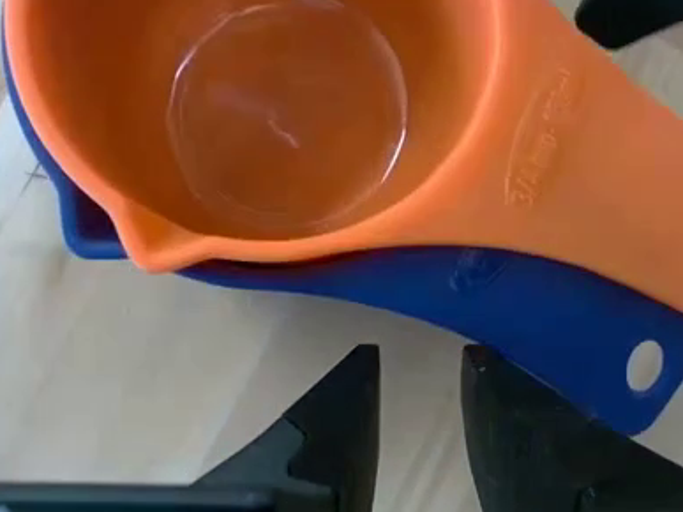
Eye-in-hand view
Prompt: Give the depth of the orange plastic measuring cup at column 322, row 119 relative to the camera.
Response: I'd say 13.4 centimetres.

Prompt: Find the distance between the dark blue plastic measuring cup at column 514, row 306 and the camera.
Response: 9.5 centimetres, roughly.

Prompt: Could you estimate how far the point at column 94, row 447 is from the camera?
Response: Roughly 14.2 centimetres.

Prompt: Find the difference in distance from the camera, the point at column 226, row 168 versus the point at column 652, row 189.
Response: Around 3.5 centimetres, I think.

Prompt: Which one is closer up, the point at column 629, row 454 or the point at column 376, row 128?
Response: The point at column 629, row 454 is nearer the lens.

